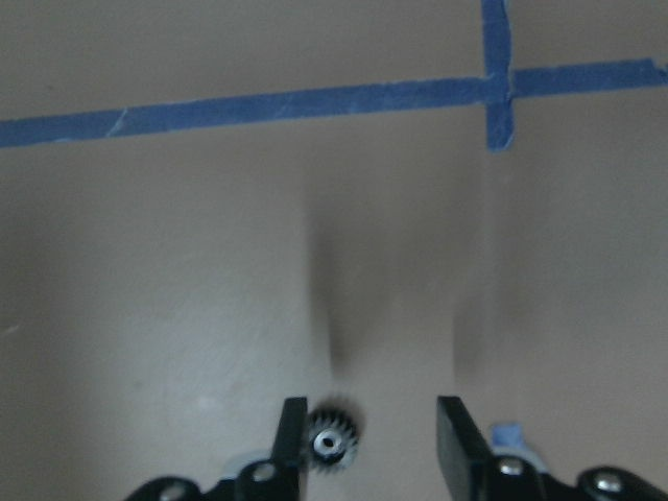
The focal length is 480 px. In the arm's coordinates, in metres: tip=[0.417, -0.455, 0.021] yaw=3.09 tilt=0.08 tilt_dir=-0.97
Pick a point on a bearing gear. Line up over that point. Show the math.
Bearing gear: at (332, 444)
Where the gripper would land: (371, 402)
Gap right in the image: about -0.015 m
Gap up in the image: about -0.016 m
Image right, in the arm's axes = (cos(yaw), sin(yaw)) = (cos(3.09), sin(3.09)) = (-0.999, 0.052)
Image up, in the arm's axes = (-sin(yaw), cos(yaw)) = (-0.052, -0.999)
Move = gap right * image right + gap up * image up = -0.015 * (-0.999, 0.052) + (-0.016) * (-0.052, -0.999) = (0.016, 0.015) m
New position = tip + move = (0.417, -0.455) + (0.016, 0.015) = (0.433, -0.440) m
Length of the move = sqrt(0.016^2 + 0.015^2) = 0.022 m
Lined up before moving (within 0.02 m)? 0.022 >= 0.02, so no
